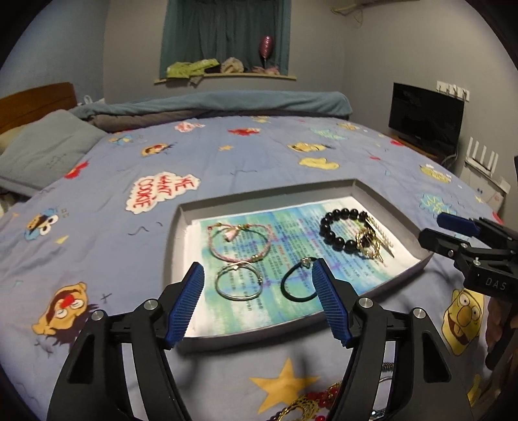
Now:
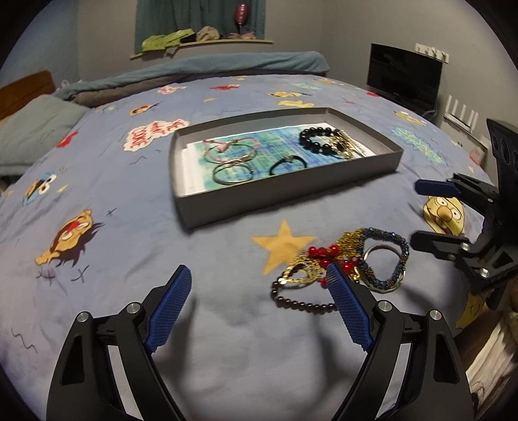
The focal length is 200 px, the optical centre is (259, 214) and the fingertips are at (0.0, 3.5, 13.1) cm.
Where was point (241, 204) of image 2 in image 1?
[242, 341]
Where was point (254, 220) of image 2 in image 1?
[256, 358]
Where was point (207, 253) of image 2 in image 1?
[199, 392]
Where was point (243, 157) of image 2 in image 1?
[253, 257]
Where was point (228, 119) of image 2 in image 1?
[240, 195]
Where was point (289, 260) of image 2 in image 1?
[287, 401]
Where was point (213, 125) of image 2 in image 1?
[223, 201]
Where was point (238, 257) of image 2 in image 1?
[231, 400]
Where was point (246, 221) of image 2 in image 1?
[246, 358]
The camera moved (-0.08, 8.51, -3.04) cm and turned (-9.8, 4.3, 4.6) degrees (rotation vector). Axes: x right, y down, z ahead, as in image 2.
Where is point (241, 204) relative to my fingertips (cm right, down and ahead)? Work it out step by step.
Match in image 1: (242, 341)
Lens distortion: too large to triangulate
Estimated depth ≈ 17.5 cm
Right of the camera = (x − centre x) × depth / focal length = (241 − 259) × 17.5 / 200 = -1.6 cm
Down from the camera = (y − centre y) × depth / focal length = (204 − 214) × 17.5 / 200 = -0.9 cm
From the fingertips = (right, down, depth) − fingertips = (-1.6, -0.9, 17.5) − (0.0, 3.5, 13.1) = (-1.6, -4.4, 4.4) cm
Between the fingers? no
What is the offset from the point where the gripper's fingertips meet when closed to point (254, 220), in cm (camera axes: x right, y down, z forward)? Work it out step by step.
Match in image 1: (256, 358)
Lens distortion: too large to triangulate
Estimated depth ≈ 17.7 cm
Right of the camera = (x − centre x) × depth / focal length = (254 − 259) × 17.7 / 200 = -0.4 cm
Down from the camera = (y − centre y) × depth / focal length = (220 − 214) × 17.7 / 200 = 0.5 cm
From the fingertips = (right, down, depth) − fingertips = (-0.4, 0.5, 17.7) − (0.0, 3.5, 13.1) = (-0.4, -3.0, 4.6) cm
Between the fingers? no
